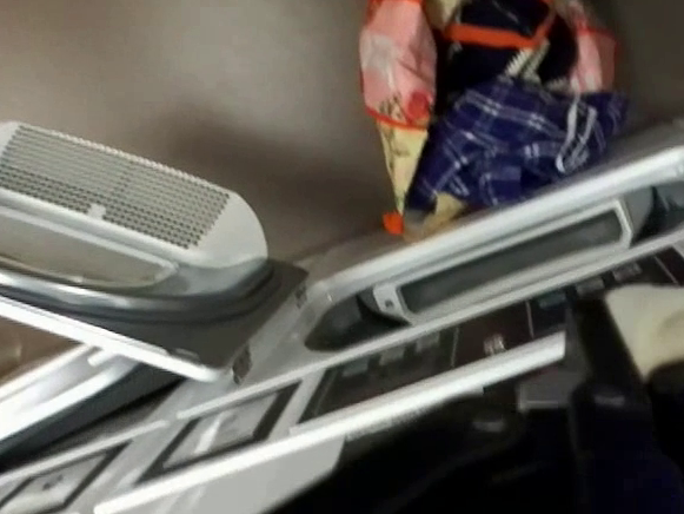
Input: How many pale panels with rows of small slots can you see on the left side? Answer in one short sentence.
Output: There is one slotted panel.
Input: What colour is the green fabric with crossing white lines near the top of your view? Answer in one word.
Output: Blue
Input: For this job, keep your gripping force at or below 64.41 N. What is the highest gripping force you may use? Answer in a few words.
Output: 64.41 N at most
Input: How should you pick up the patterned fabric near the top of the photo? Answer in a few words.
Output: Gently pinch a loose fold.
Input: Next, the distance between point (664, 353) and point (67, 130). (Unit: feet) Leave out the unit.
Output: 5.8
